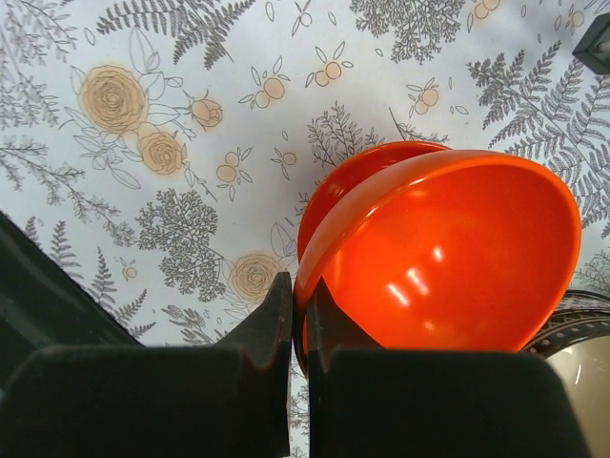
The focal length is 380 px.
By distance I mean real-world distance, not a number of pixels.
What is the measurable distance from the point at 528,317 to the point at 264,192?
16.3cm

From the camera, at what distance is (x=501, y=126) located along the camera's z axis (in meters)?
0.23

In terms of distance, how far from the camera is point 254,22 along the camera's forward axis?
0.21 m

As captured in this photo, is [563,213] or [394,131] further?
[394,131]

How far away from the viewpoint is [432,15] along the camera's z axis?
211mm

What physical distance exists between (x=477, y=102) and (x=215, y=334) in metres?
0.24

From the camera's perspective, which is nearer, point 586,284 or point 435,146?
point 435,146

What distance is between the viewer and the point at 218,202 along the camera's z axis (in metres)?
0.25

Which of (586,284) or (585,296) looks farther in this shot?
(586,284)

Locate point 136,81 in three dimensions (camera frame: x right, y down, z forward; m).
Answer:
(-0.101, -0.091, 0.223)

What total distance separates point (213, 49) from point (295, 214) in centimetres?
11.1

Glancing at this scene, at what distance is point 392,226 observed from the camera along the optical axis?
0.540 feet

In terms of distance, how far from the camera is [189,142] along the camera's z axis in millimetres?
235

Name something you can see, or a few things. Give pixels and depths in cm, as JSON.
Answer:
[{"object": "orange bowl", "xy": [448, 258], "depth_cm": 17.3}]

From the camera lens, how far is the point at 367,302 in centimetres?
17.5

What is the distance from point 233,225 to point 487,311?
161 mm

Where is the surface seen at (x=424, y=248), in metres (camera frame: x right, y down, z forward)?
(0.055, 0.007, 0.172)

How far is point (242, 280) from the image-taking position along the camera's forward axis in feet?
0.88
